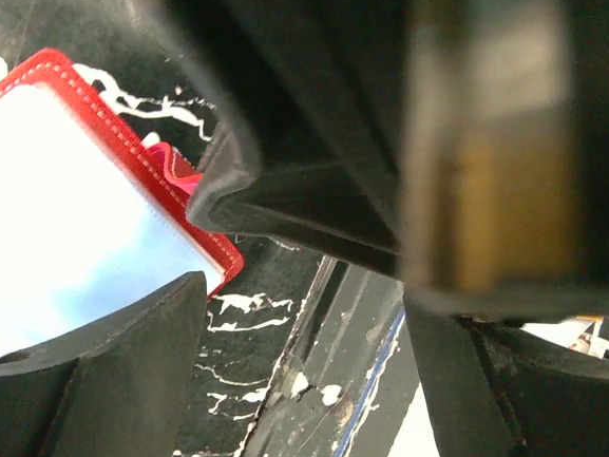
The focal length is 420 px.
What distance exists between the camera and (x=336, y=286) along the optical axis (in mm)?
232

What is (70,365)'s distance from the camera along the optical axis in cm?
6.7

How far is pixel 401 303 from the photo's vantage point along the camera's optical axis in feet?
0.881

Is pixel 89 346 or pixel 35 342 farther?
pixel 35 342

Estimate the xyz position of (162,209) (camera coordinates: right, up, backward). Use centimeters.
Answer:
(-5.1, 0.7, -14.8)

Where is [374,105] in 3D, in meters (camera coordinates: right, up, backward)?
(0.006, 0.011, -0.036)

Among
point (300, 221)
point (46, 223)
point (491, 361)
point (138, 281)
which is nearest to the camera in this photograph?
point (491, 361)

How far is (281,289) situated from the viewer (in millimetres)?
204

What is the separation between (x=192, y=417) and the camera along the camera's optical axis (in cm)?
19.3

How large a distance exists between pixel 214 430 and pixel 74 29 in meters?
0.180

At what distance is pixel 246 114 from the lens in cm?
4.4

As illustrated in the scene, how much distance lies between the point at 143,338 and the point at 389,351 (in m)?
0.209

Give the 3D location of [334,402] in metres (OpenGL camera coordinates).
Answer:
(0.018, -0.109, -0.255)

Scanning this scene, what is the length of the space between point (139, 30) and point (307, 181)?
0.093 m

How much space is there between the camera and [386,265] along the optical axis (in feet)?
0.353

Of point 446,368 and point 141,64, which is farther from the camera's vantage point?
point 141,64

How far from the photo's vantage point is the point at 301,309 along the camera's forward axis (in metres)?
0.216

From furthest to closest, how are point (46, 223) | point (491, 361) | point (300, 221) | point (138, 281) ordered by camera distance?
point (138, 281) → point (46, 223) → point (300, 221) → point (491, 361)

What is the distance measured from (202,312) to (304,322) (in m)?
0.089

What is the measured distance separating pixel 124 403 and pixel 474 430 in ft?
0.237

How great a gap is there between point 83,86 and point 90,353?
0.088 m

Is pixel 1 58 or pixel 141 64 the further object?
pixel 141 64

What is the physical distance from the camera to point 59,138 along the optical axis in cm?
12.5
